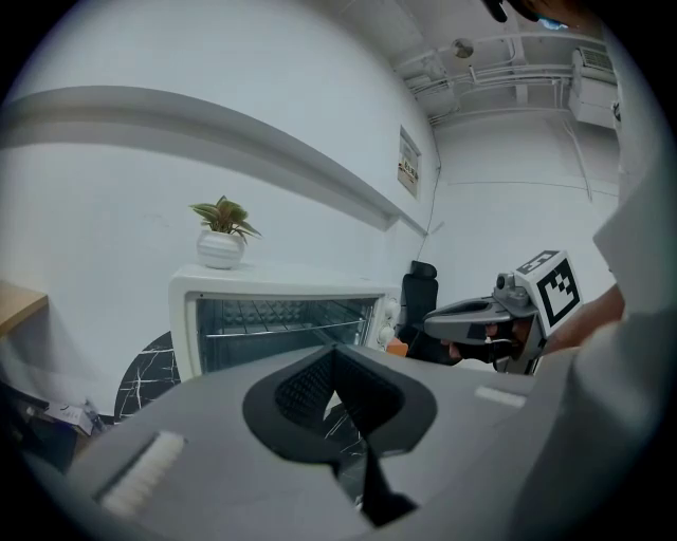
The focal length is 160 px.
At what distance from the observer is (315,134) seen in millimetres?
572

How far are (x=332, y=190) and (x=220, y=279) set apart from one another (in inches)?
34.58

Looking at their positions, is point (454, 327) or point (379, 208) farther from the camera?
point (379, 208)

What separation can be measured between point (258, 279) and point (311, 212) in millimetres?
711

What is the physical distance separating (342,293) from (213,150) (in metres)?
0.740

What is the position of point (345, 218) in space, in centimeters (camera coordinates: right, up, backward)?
(6.2, 31.8, -98.0)

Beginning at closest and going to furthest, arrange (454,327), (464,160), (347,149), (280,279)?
(454,327)
(280,279)
(347,149)
(464,160)

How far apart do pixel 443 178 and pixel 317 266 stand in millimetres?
1905

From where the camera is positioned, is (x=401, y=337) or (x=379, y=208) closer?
(x=379, y=208)

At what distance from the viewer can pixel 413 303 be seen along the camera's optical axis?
1.451 metres

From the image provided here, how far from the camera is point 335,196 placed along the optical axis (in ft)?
2.962

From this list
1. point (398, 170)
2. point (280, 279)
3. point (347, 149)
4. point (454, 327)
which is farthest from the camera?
point (398, 170)

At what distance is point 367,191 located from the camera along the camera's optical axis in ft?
3.086

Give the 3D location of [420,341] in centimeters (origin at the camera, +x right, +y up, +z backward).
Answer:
(71.3, -61.8, -117.9)

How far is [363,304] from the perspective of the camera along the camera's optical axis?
0.358 metres

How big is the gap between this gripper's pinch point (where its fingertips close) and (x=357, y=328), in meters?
0.274

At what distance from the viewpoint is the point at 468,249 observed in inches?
54.26

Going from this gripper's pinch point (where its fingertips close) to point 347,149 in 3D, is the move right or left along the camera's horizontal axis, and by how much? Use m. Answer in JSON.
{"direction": "right", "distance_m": 0.053}

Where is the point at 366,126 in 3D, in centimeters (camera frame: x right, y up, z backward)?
(18.7, 86.0, -76.5)

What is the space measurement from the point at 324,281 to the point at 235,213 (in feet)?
0.510

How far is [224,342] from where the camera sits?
302 millimetres

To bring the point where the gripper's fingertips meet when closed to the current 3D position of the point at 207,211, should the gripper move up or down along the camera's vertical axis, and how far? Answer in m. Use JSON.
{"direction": "up", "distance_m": 0.116}

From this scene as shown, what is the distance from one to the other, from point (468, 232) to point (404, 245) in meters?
0.788

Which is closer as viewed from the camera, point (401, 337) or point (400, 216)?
point (400, 216)

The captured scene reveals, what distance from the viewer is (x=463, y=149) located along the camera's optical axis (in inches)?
53.20

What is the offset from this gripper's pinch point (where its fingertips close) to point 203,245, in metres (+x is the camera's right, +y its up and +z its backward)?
(-0.158, 0.079, -0.041)

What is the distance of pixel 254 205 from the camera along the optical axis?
0.619m
